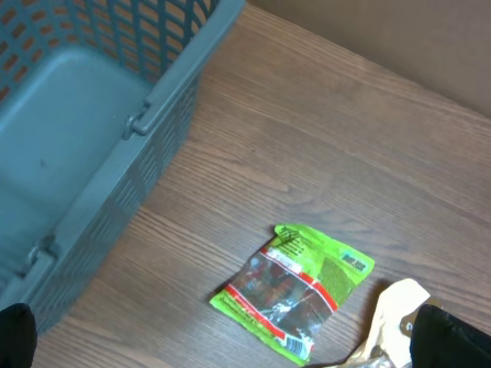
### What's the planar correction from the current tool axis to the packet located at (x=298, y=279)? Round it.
You'd move 10 cm to the right and 21 cm down.

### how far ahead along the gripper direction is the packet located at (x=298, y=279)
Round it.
About 28 cm along the axis.

